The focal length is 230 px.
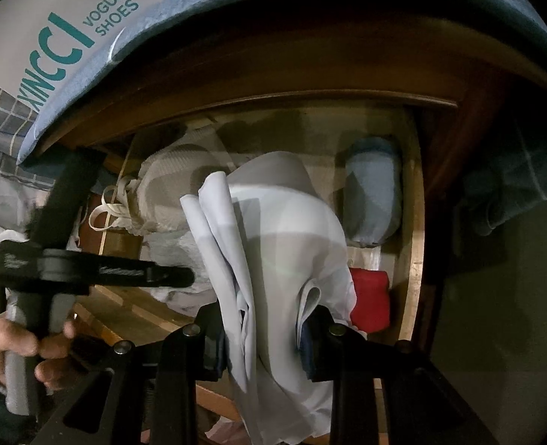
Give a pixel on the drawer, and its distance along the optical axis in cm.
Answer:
(416,257), 14.1 cm

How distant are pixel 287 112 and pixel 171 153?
0.160 metres

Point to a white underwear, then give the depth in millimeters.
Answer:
[282,241], 105 millimeters

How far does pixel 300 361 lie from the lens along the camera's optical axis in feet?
0.302

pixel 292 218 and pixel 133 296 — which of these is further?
pixel 133 296

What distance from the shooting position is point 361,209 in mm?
191

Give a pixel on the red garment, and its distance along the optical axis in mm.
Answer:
(371, 298), 166 mm

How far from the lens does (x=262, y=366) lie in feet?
0.298

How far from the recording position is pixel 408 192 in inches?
6.54

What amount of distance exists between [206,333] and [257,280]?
32 millimetres

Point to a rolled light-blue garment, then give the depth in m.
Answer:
[372,193], 0.184 m

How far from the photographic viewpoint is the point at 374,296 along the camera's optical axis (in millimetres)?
166

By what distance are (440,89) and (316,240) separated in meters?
0.107

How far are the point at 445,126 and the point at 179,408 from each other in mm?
197

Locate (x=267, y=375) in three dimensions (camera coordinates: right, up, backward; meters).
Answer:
(-0.002, -0.071, -0.090)

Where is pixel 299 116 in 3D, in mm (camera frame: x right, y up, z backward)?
(35, 138, -279)

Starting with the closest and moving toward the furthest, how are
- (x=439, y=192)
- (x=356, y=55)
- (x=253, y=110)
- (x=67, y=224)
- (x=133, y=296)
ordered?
1. (x=356, y=55)
2. (x=67, y=224)
3. (x=439, y=192)
4. (x=133, y=296)
5. (x=253, y=110)

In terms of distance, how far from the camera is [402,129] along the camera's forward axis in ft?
0.589

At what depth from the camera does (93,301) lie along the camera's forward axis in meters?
0.190

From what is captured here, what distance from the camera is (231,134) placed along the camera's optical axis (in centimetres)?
30.5

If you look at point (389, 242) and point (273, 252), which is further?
point (389, 242)
